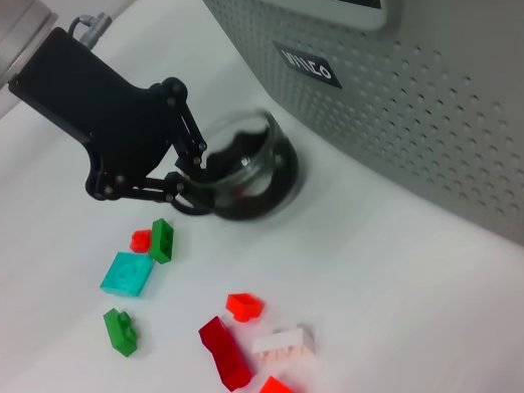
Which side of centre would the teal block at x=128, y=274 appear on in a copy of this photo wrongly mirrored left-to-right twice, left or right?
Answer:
left
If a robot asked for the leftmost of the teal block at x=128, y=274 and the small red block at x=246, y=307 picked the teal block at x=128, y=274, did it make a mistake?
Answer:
no
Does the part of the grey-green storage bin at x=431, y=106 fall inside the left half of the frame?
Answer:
no
